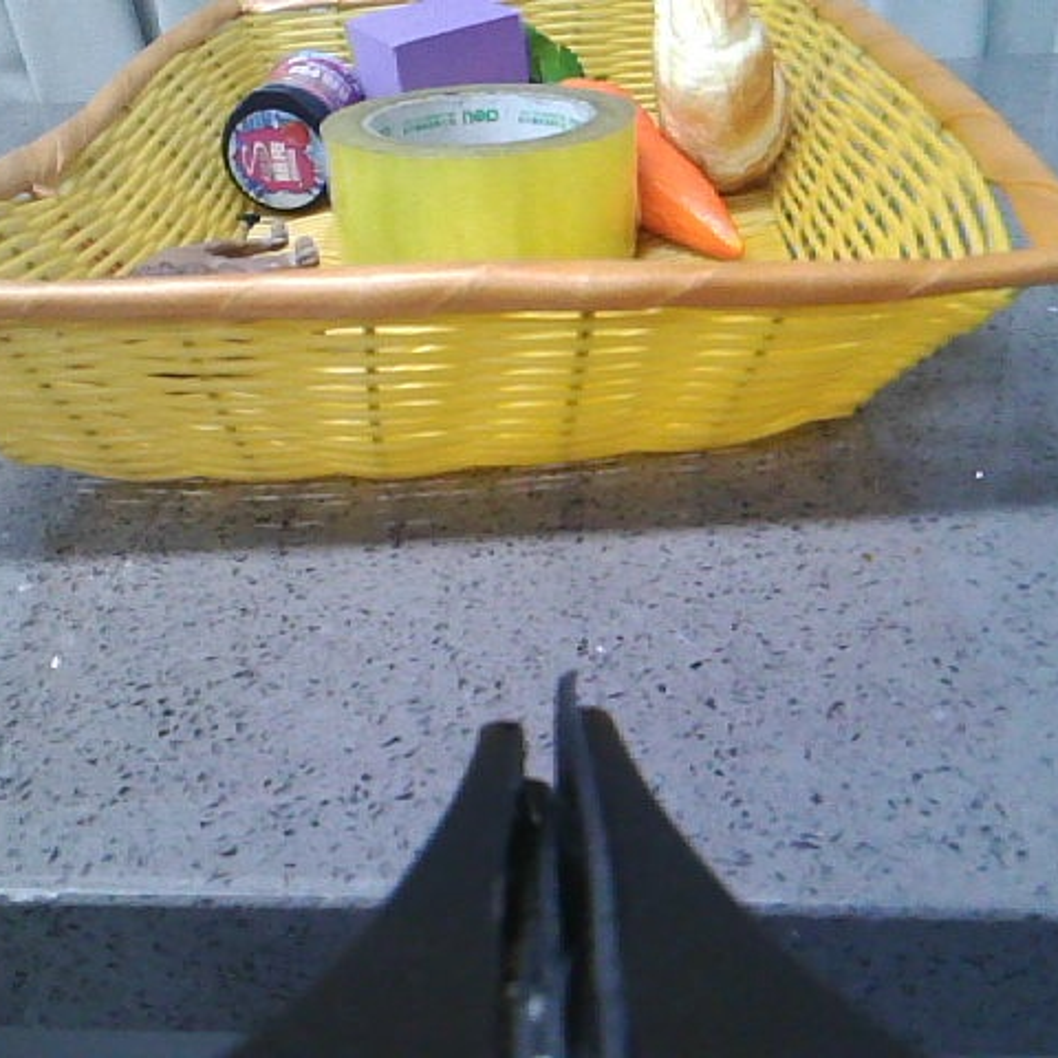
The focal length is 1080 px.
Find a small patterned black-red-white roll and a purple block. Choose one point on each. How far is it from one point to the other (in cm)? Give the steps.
Small patterned black-red-white roll: pixel (281, 142), depth ≈ 44.0 cm
Purple block: pixel (435, 45), depth ≈ 45.6 cm
Difference in the image plane ≈ 7.6 cm
Depth difference = 45.6 - 44.0 = 1.6 cm
Total distance = √(difference in the image plane² + depth difference²) = √(7.6² + 1.6²) = 7.8 cm
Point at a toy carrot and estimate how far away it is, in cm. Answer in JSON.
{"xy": [682, 188], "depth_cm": 39.4}
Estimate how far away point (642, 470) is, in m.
0.287
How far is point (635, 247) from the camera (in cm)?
39.9
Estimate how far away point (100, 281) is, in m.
0.224
